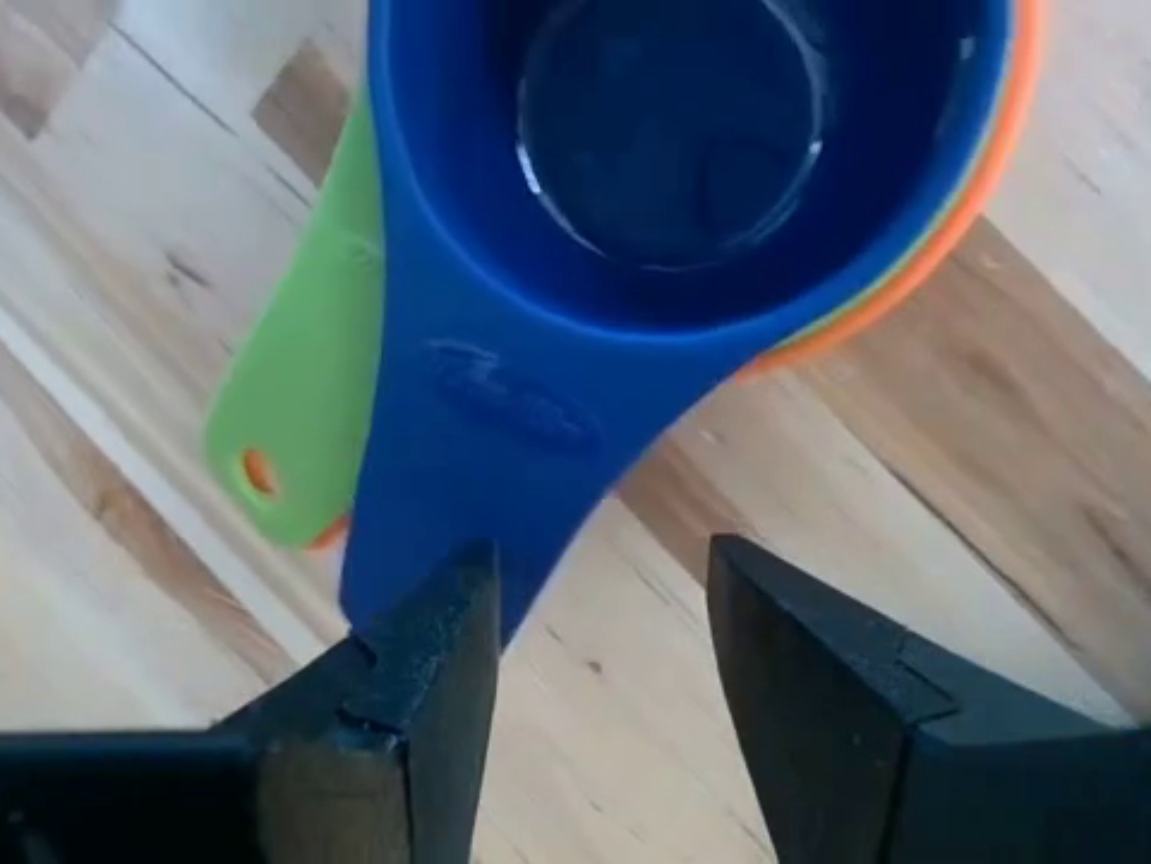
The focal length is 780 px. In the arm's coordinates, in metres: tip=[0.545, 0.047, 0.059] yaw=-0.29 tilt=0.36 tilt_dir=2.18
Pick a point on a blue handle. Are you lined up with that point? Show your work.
Blue handle: pixel (466, 445)
Spot straight below the gripper: (669, 487)
Offset right in the picture ≈ -0.022 m
Offset up in the picture ≈ 0.017 m
Picture right, in the arm's axes = (cos(yaw), sin(yaw)) = (cos(-0.29), sin(-0.29)) = (0.958, -0.286)
Picture up, in the arm's axes = (-sin(yaw), cos(yaw)) = (0.286, 0.958)
Move = offset right × picture right + offset up × picture up = -0.022 × (0.958, -0.286) + 0.017 × (0.286, 0.958) = (-0.016, 0.023) m
New position = tip + move = (0.545, 0.047) + (-0.016, 0.023) = (0.529, 0.070) m
Length of the move = √((-0.016)² + 0.023²) = 0.028 m
Lined up (within 0.02 m)? 0.028 ≥ 0.02, so no
